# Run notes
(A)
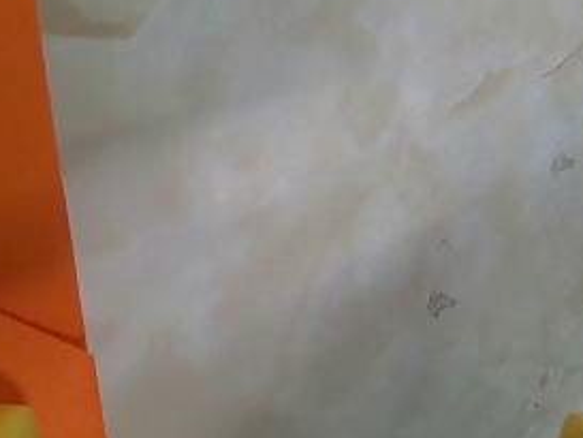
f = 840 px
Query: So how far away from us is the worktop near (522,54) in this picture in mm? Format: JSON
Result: {"estimate_mm": 174}
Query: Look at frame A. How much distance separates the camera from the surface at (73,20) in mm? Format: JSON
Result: {"estimate_mm": 94}
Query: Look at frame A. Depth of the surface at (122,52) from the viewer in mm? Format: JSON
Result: {"estimate_mm": 101}
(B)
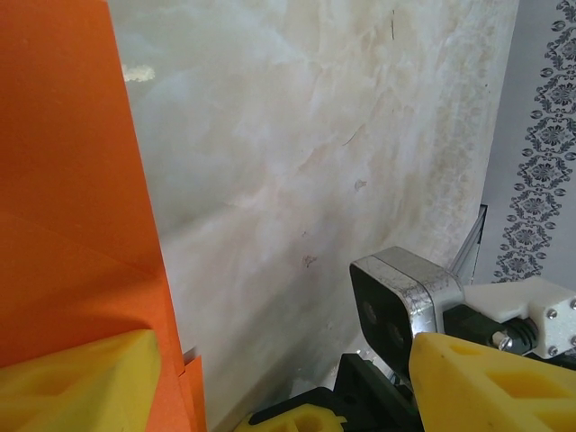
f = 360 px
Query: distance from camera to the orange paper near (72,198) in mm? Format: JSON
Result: {"estimate_mm": 71}
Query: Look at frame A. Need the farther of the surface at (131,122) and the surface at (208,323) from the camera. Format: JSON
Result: {"estimate": "surface at (208,323)"}
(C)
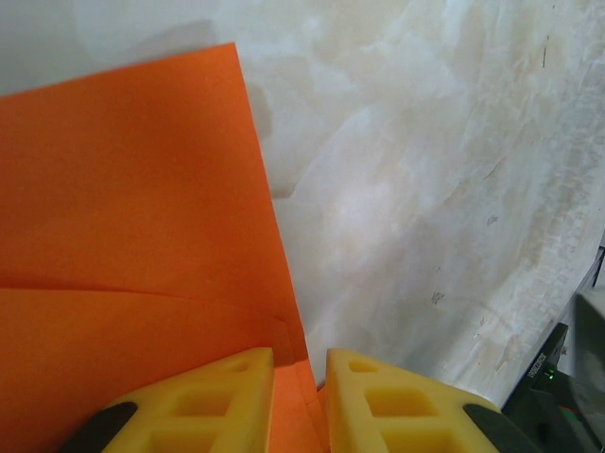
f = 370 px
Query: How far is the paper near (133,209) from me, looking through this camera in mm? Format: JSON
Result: {"estimate_mm": 60}
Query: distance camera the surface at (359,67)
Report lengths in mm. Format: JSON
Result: {"estimate_mm": 88}
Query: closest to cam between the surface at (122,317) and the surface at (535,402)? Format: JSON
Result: {"estimate": "surface at (122,317)"}
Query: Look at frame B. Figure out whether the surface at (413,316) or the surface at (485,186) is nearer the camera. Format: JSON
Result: {"estimate": "surface at (413,316)"}
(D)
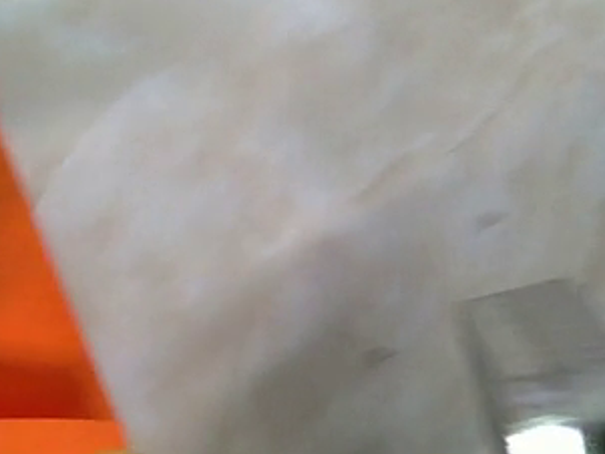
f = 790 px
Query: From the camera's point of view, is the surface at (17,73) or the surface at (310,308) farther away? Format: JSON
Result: {"estimate": "surface at (310,308)"}
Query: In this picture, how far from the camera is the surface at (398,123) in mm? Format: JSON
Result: {"estimate_mm": 189}
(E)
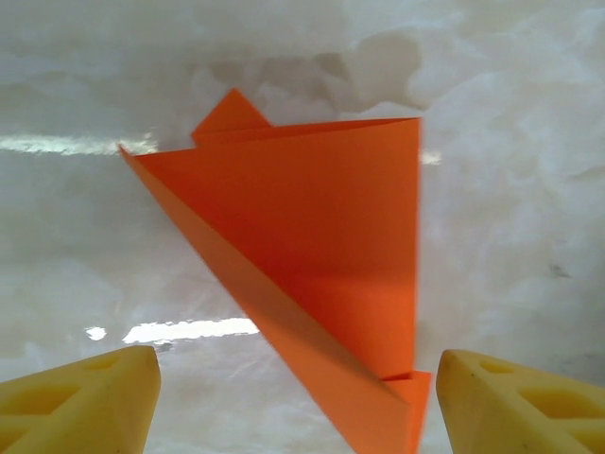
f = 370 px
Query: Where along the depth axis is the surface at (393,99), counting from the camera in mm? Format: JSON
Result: {"estimate_mm": 137}
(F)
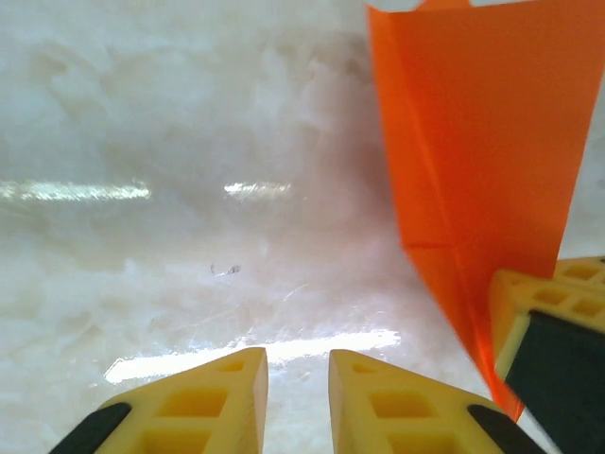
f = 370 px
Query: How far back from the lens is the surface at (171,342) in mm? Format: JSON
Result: {"estimate_mm": 168}
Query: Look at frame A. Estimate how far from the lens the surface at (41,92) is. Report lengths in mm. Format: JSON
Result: {"estimate_mm": 89}
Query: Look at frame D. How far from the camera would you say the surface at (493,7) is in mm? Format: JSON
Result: {"estimate_mm": 205}
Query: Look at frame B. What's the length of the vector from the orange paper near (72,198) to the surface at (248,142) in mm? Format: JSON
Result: {"estimate_mm": 56}
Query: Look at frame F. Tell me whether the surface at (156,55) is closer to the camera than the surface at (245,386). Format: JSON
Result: {"estimate": false}
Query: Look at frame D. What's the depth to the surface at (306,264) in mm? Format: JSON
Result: {"estimate_mm": 177}
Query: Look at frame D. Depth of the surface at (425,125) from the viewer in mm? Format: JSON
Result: {"estimate_mm": 196}
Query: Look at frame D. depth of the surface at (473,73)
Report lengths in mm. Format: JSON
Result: {"estimate_mm": 205}
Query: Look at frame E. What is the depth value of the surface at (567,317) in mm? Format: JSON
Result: {"estimate_mm": 183}
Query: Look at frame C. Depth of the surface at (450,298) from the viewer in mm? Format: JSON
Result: {"estimate_mm": 171}
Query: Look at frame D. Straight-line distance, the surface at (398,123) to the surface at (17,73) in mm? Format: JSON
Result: {"estimate_mm": 96}
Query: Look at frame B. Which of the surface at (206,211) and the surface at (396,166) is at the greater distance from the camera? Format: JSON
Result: {"estimate": "surface at (396,166)"}
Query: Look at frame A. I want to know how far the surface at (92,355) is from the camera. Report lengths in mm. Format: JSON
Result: {"estimate_mm": 114}
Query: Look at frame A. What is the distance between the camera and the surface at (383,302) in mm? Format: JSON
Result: {"estimate_mm": 165}
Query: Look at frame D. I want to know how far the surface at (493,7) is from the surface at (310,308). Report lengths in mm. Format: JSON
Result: {"estimate_mm": 92}
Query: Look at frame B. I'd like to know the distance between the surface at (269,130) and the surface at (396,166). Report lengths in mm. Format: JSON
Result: {"estimate_mm": 128}
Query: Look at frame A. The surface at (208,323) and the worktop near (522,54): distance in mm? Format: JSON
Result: {"estimate_mm": 91}
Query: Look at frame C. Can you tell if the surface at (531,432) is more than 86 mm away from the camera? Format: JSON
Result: {"estimate": true}
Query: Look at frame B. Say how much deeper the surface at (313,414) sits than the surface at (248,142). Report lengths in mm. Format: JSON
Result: {"estimate_mm": 22}
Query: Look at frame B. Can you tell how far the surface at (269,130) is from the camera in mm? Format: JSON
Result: {"estimate_mm": 120}
